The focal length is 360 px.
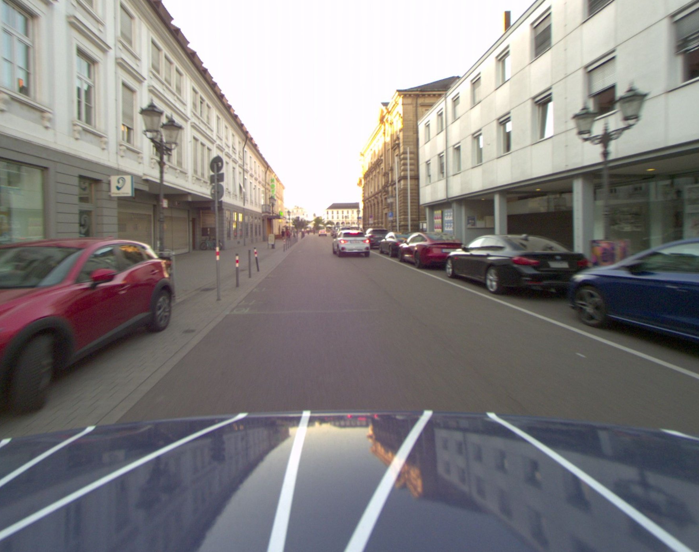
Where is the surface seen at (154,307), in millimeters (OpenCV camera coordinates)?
(-3035, 485, 5322)

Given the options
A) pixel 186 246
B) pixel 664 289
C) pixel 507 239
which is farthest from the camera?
pixel 186 246

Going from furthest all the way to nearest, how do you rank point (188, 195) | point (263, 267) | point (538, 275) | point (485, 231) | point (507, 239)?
point (485, 231) > point (507, 239) > point (188, 195) > point (263, 267) > point (538, 275)

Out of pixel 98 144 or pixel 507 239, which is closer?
pixel 98 144

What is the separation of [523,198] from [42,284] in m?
26.8

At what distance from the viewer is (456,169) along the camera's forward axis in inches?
1041

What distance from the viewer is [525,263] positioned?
8.11 meters

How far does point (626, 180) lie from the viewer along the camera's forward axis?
15.6m

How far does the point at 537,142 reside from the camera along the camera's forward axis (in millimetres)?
17083

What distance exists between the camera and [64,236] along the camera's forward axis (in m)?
9.18

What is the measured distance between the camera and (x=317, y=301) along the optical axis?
8543 mm

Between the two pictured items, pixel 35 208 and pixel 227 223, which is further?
pixel 227 223

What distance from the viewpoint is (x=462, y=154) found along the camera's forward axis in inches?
971

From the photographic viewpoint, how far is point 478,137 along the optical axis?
75.2 ft

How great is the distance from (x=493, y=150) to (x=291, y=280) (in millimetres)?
15098

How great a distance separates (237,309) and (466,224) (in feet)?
74.3

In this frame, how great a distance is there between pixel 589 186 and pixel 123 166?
1788cm

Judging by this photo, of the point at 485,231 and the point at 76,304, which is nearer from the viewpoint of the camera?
the point at 76,304

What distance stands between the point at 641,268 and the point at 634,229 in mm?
13715

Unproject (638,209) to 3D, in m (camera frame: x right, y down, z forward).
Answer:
(11.67, -2.84, 16.07)

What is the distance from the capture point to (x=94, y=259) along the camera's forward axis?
413 cm

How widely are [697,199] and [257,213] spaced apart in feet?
122

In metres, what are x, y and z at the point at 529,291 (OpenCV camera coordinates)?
(3.63, 0.26, 8.07)
